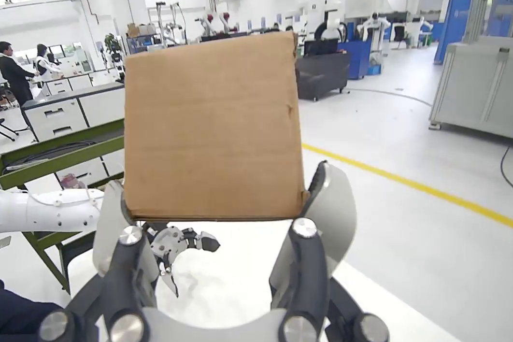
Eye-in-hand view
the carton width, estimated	3.1 in
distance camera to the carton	3.9 in
